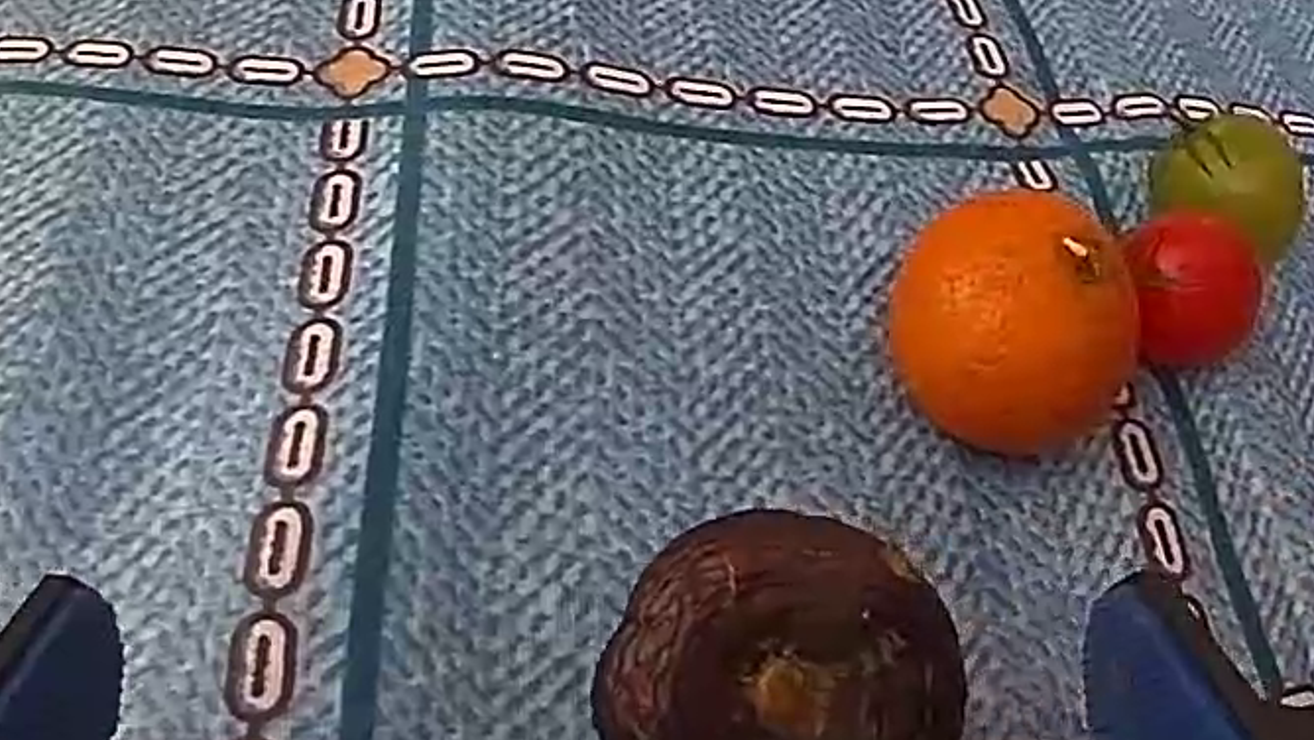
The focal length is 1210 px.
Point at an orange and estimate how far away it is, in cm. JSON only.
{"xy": [1015, 315], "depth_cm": 15.9}
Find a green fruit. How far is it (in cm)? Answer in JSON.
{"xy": [1234, 164], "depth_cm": 19.1}
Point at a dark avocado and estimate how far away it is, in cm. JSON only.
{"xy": [785, 670], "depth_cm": 11.8}
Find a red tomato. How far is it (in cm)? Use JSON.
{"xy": [1191, 262], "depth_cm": 17.9}
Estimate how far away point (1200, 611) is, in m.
0.157
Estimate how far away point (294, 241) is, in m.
0.185
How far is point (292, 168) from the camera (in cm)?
19.6
